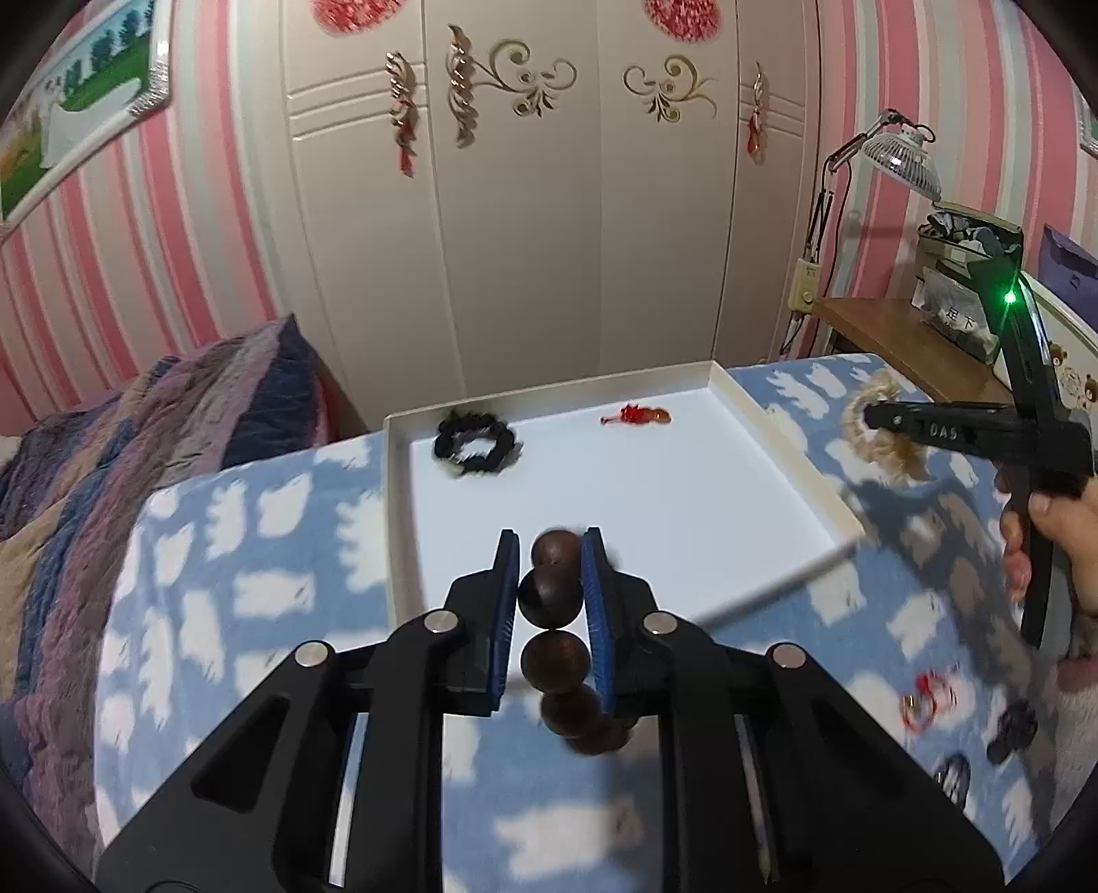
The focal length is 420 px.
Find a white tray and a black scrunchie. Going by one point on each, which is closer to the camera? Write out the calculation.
White tray: at (707, 507), depth: about 31.6 cm
Black scrunchie: at (459, 429), depth: about 35.8 cm
Comparison: 31.6 < 35.8
Closer to the camera: white tray
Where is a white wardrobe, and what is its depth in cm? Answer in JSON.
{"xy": [604, 224], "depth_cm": 97.5}
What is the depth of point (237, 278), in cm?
120.1
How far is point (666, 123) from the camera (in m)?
0.820
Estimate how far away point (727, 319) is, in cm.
125.3
